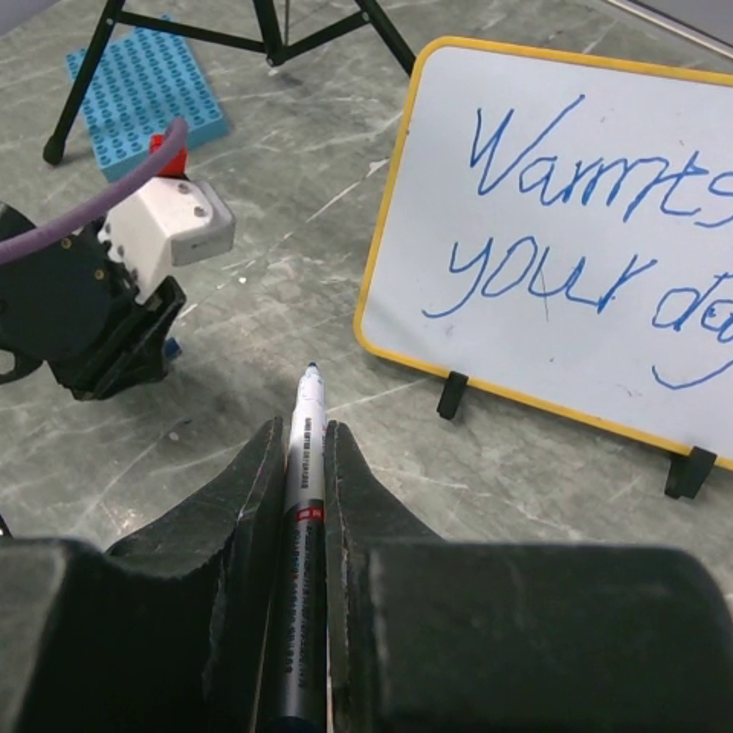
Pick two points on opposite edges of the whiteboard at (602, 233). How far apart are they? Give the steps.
True size ≈ 21.4 cm
Endpoints: (577, 419), (626, 62)
Size in pixels = √((626 - 577)² + (419 - 62)²) = 360 px
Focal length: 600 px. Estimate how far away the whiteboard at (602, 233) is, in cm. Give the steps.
Depth = focal length · true size / size in pixels = 600 · 21.4 / 360 = 35.7 cm
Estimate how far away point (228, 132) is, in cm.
58.6
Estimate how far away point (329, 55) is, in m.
0.618
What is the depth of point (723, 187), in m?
0.335
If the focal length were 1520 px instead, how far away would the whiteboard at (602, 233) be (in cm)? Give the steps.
Depth = focal length · true size / size in pixels = 1520 · 21.4 / 360 = 90.4 cm
